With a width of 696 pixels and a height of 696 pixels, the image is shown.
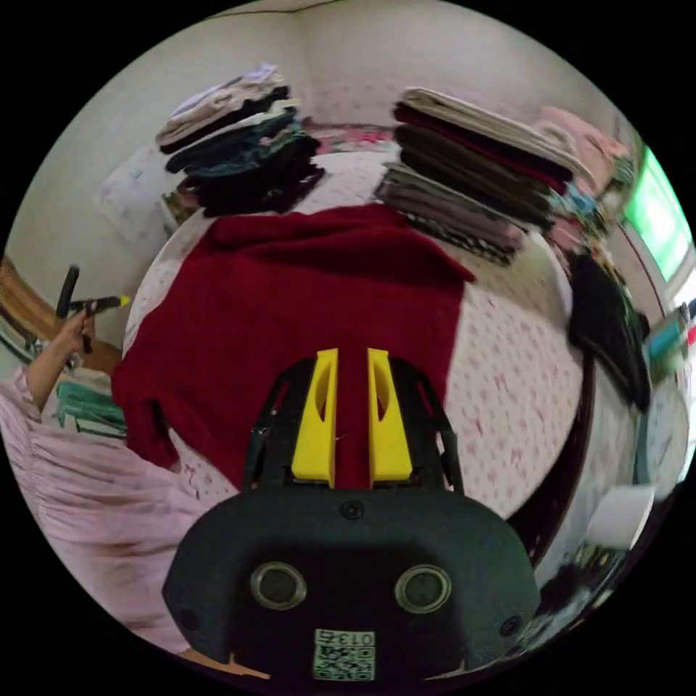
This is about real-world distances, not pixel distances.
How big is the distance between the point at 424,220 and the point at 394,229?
0.13 meters

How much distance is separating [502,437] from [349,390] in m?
0.24

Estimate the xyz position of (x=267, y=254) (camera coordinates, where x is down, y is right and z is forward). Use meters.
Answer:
(-0.197, -0.165, 0.359)

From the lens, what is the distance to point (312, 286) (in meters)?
0.33

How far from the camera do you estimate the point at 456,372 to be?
0.898 feet

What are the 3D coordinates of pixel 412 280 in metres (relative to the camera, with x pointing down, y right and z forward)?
(-0.119, 0.106, 0.316)

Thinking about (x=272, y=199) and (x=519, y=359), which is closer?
(x=519, y=359)

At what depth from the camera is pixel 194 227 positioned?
0.51 meters

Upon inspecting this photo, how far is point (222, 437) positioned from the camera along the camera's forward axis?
0.25 meters

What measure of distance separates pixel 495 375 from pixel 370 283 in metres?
0.25

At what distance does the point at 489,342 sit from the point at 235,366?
410 mm

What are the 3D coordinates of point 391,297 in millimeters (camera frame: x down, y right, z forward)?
(-86, 65, 304)

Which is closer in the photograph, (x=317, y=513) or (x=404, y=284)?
(x=317, y=513)

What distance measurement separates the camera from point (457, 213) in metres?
0.31

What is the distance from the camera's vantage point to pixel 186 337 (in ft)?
1.02

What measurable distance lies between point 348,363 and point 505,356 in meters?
0.26

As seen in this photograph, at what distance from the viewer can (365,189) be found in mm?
477

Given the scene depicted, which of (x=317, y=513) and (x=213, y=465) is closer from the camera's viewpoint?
(x=317, y=513)

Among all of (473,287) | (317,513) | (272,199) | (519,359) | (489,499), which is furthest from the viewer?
(272,199)

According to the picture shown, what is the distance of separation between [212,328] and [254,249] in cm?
18.9

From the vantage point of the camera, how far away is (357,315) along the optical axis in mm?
301

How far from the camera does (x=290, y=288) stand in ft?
1.09

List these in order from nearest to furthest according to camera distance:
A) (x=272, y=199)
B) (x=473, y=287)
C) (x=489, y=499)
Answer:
(x=489, y=499) < (x=473, y=287) < (x=272, y=199)
